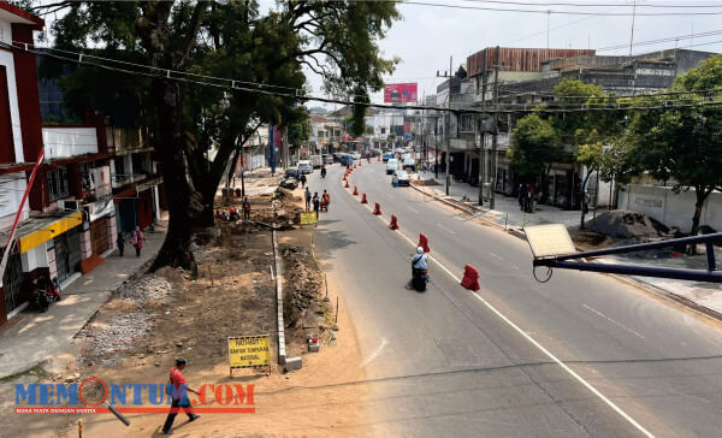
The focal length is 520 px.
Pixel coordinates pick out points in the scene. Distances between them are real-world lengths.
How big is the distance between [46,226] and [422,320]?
11441 mm

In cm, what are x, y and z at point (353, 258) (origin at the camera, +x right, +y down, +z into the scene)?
(-34, 171, 2281)

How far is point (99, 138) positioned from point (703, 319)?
22.8 metres

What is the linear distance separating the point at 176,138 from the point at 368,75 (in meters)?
12.9

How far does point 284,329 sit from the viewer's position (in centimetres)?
1451

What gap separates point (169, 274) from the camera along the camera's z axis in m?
19.1

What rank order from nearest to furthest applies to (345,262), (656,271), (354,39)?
(656,271) < (345,262) < (354,39)

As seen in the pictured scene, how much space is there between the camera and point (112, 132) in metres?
23.4

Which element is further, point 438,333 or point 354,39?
point 354,39

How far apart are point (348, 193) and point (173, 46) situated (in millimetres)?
26216

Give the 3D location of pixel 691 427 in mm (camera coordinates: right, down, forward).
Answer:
(5702, 3604, 9008)

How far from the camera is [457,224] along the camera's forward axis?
3139 centimetres

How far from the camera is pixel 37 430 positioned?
9539 mm

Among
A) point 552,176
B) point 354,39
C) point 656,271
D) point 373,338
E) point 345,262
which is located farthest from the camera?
point 552,176

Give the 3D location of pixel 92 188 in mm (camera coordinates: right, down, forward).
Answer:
(-11073, -1263, 21484)

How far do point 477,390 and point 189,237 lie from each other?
1402 centimetres

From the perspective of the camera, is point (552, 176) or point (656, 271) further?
point (552, 176)

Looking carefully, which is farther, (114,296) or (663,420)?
(114,296)

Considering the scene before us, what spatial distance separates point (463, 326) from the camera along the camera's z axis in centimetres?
1412

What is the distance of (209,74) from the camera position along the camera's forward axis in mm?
24344

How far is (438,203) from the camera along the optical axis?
137 feet

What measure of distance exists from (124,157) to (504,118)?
30.9 metres

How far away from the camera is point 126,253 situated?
24.0m
